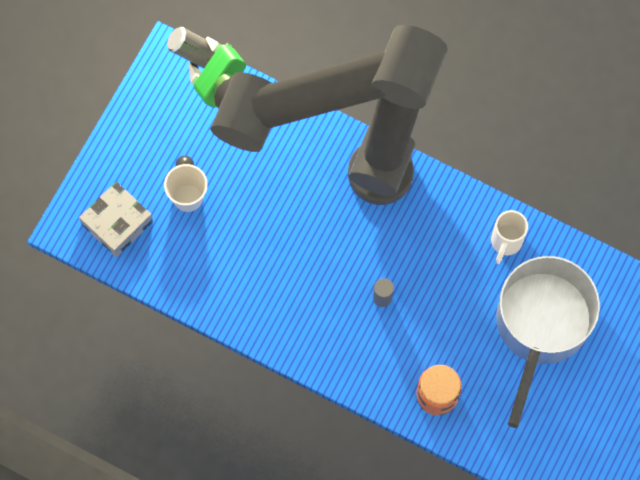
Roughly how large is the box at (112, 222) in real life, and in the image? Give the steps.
Physical size ≈ 11.2 cm
Opposite edges: (97, 238), (135, 200)
Apparent size = √((135 − 97)² + (238 − 200)²) = 54 px
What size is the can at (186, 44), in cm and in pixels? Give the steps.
Physical size ≈ 9.0 cm
Opposite edges: (170, 36), (211, 57)
Apparent size = √((211 − 170)² + (57 − 36)²) = 46 px
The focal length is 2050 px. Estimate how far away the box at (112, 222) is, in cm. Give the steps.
Depth = focal length × physical size / apparent size = 2050 × 11.2 / 54 = 425.2 cm
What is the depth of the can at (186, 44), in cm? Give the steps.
Depth = focal length × physical size / apparent size = 2050 × 9.0 / 46 = 401.1 cm
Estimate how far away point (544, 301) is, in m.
4.24
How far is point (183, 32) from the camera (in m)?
3.99
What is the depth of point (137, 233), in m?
4.25
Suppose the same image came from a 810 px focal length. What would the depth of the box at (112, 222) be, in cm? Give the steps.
Depth = focal length × physical size / apparent size = 810 × 11.2 / 54 = 168.0 cm
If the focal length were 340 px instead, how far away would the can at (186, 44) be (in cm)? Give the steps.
Depth = focal length × physical size / apparent size = 340 × 9.0 / 46 = 66.5 cm
